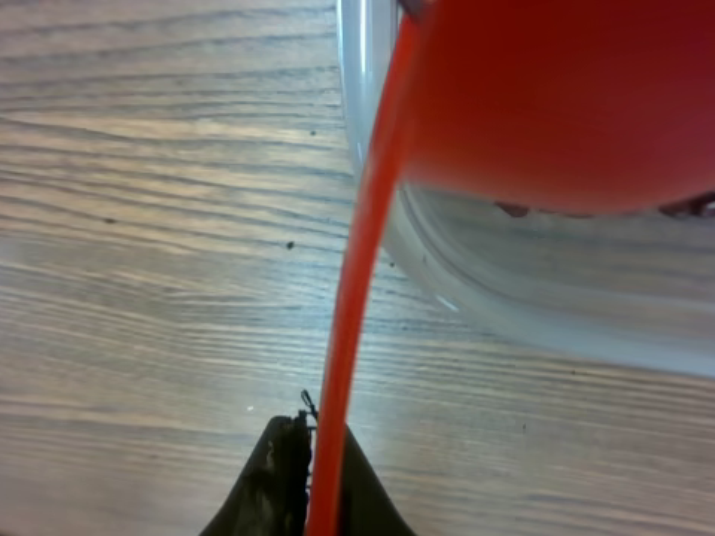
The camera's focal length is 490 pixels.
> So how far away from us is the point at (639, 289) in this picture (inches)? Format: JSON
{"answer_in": 6.5}
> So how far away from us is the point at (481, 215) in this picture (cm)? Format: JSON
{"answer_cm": 16.1}
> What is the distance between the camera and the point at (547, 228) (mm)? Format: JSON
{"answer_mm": 160}
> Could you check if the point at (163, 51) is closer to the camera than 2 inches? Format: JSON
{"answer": false}
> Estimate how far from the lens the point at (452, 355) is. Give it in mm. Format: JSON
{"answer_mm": 195}
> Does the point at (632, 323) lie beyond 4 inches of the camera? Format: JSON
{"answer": true}
